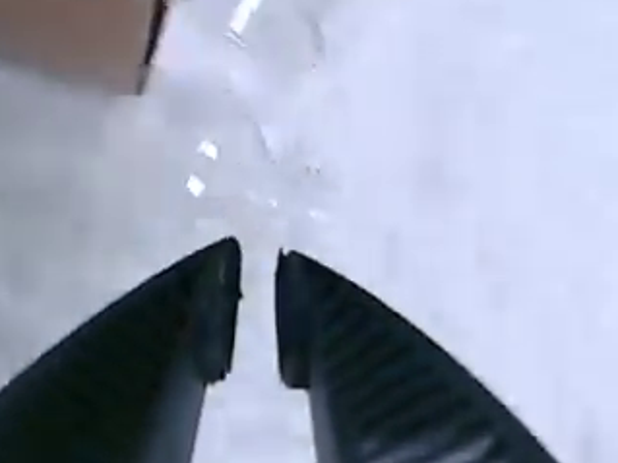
* **the spot at x=409, y=374 depth estimate (inches):** 4.3
* **the spot at x=450, y=179 depth (inches):** 8.9
* **estimated 3D distance, the spot at x=61, y=150 to the spot at x=409, y=374 (inches):** 5.0
* **farther of the spot at x=90, y=444 and the spot at x=192, y=55:** spot at x=192, y=55
* **distance camera to the spot at x=307, y=217 (inches):** 8.5
* **farthest of the spot at x=61, y=150 and the spot at x=97, y=338:** spot at x=61, y=150
* **the spot at x=97, y=338 to the spot at x=450, y=179 straight line (inches):** 5.2
* **straight-line distance the spot at x=192, y=55 to the spot at x=90, y=444 (inches):** 5.6
